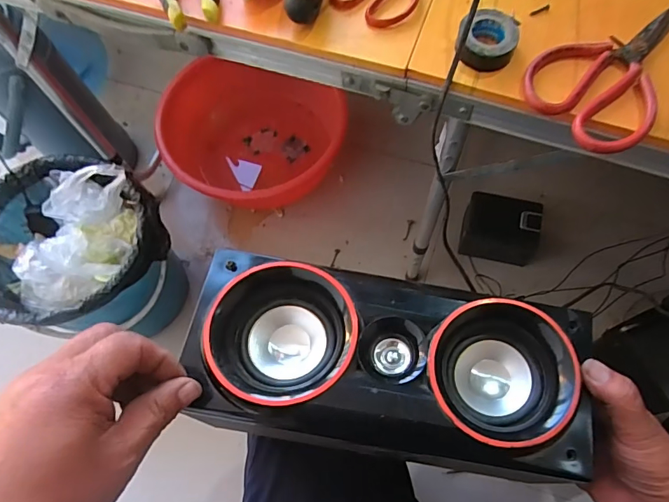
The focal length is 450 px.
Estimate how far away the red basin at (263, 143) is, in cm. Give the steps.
Opposite edges: (155, 114), (335, 159)
Physical span: about 39.7 cm
Apparent span = sqrt((335 - 155)^2 + (159 - 114)^2) = 186 px
Depth = focal length * physical span / apparent span = 450 * 39.7 / 186 = 96.0 cm
